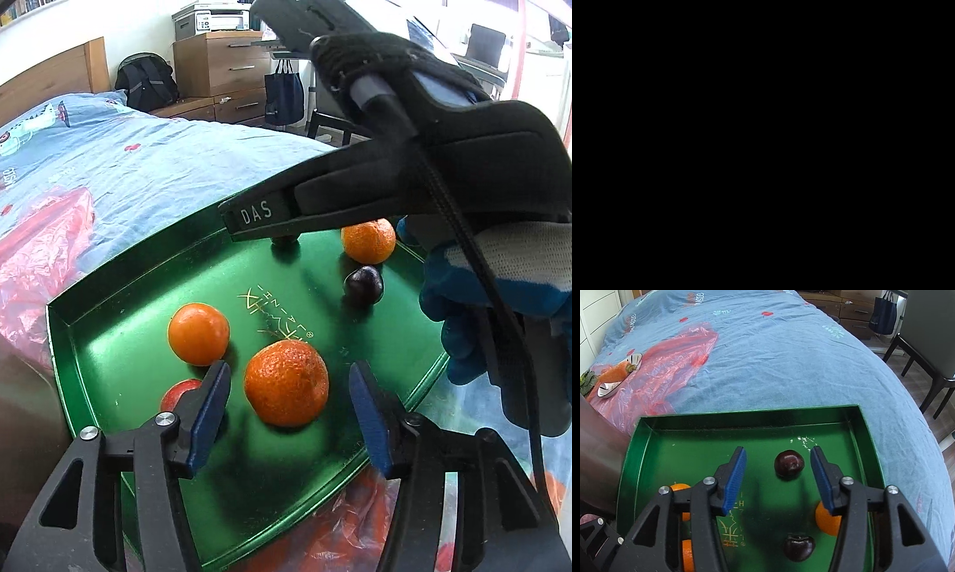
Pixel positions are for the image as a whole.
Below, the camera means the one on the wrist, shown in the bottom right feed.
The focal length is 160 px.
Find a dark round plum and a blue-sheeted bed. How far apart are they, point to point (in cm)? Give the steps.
Dark round plum: pixel (789, 463), depth ≈ 14.1 cm
Blue-sheeted bed: pixel (756, 343), depth ≈ 32.1 cm
Gap across the image ≈ 19.8 cm
Depth gap = 32.1 − 14.1 = 18.0 cm
Straight-line distance = √(gap across the image² + depth gap²) = √(19.8² + 18.0²) = 26.8 cm
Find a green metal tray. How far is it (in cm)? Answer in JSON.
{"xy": [741, 421], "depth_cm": 18.2}
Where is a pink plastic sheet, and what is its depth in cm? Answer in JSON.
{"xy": [673, 361], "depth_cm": 28.5}
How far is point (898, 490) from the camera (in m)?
0.060
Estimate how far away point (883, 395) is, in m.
0.212
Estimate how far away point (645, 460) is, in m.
0.160
